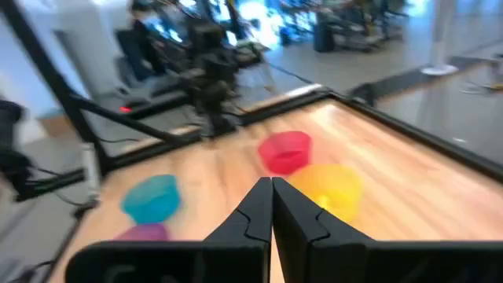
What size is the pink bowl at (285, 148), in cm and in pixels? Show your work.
Actual span ≈ 12.4 cm
Opposite edges: (258, 152), (310, 152)
Span in the image = 310 − 258 = 52 px
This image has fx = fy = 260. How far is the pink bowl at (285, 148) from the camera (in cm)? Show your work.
Distance = focal length × actual span ÷ span in the image = 260 × 12.4 ÷ 52 = 62.0 cm
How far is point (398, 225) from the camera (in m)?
0.367
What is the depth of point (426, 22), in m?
5.230
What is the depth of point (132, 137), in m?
0.913
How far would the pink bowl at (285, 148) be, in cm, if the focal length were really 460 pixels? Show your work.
Distance = focal length × actual span ÷ span in the image = 460 × 12.4 ÷ 52 = 109.7 cm
